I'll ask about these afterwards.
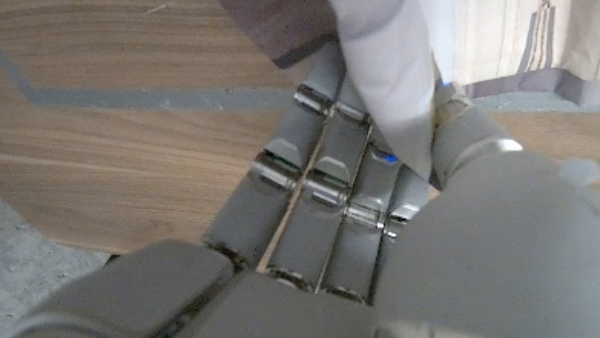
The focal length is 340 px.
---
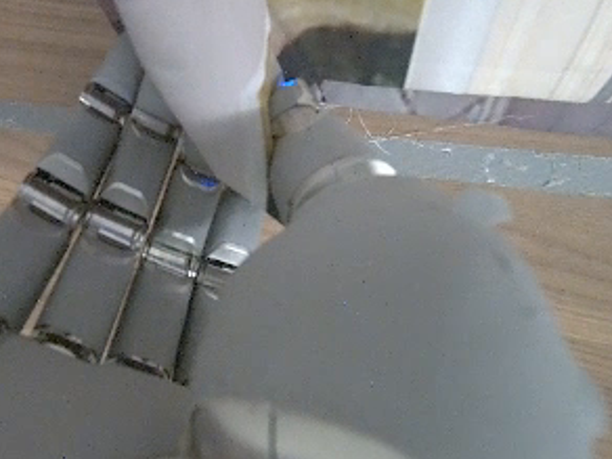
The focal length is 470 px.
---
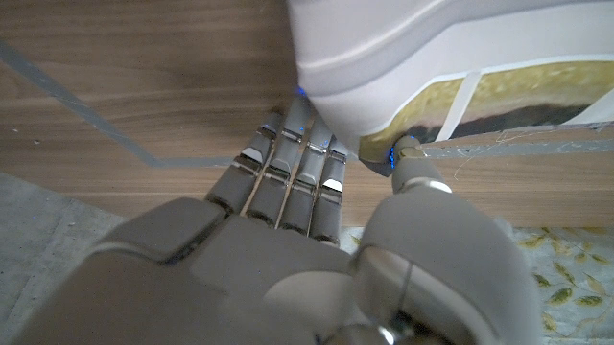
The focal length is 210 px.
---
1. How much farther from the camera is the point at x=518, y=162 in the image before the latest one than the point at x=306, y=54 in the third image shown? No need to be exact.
137 mm.
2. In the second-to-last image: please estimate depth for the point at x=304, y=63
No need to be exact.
Approx. 202 mm.
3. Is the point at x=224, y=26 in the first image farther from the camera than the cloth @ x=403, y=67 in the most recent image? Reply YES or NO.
YES.
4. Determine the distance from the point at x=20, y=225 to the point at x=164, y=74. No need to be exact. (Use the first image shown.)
Approx. 461 mm.
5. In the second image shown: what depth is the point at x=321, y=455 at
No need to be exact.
Approx. 55 mm.
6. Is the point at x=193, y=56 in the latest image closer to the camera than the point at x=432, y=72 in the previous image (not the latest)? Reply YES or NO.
YES.
